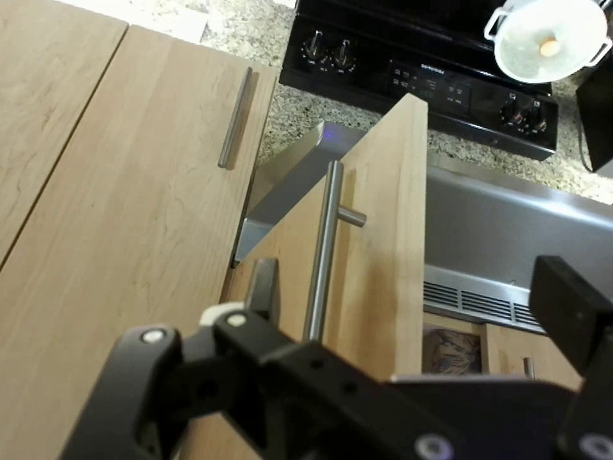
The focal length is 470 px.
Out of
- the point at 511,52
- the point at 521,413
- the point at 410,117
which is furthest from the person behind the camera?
the point at 511,52

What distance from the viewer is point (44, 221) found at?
1.958ft

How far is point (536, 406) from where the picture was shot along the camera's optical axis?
88 mm

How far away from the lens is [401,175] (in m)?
0.307

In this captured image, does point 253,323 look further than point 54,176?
No

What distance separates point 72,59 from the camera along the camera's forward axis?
0.728 metres

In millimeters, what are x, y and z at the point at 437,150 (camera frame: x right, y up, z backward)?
(353, 214, -1247)

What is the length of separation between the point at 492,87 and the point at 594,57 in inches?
10.40

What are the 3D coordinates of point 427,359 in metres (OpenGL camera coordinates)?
(0.183, -0.196, -0.703)

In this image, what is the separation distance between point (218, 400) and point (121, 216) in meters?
0.558

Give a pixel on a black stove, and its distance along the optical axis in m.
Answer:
[357, 80], 1.172 m

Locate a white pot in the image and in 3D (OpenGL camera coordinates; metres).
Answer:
(539, 25), at (0.577, 0.506, -1.144)

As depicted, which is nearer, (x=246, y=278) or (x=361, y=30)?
(x=246, y=278)

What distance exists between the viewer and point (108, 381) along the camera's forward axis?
0.307ft

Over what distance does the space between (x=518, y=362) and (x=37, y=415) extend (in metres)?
0.615

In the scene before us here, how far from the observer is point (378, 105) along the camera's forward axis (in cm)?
119.4

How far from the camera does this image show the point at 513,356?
2.221 ft

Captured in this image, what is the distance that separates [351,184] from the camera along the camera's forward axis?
1.240 feet

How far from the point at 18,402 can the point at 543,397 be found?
0.553 meters
